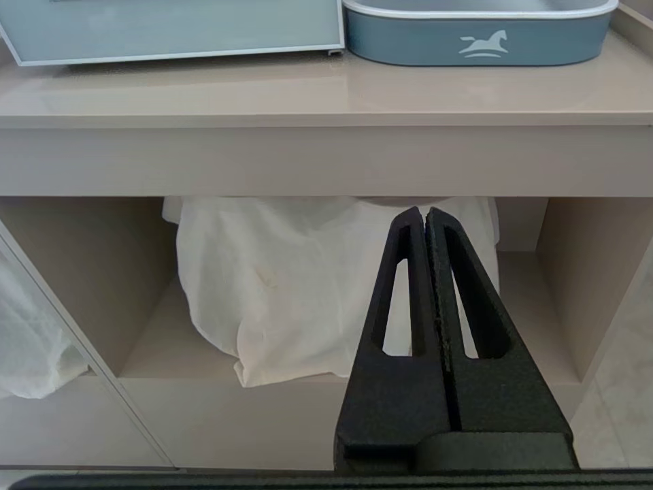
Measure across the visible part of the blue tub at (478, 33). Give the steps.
True size ≈ 31.0 cm
Edges: (347, 33), (606, 33)
Size in the image = 606 - 347 = 259 px
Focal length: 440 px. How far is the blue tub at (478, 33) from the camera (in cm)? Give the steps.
Depth = focal length × true size / size in the image = 440 × 31.0 / 259 = 52.7 cm
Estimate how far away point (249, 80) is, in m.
0.499
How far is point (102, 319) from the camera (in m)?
0.735
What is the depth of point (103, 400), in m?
0.821
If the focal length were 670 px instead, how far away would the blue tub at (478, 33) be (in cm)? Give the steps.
Depth = focal length × true size / size in the image = 670 × 31.0 / 259 = 80.2 cm
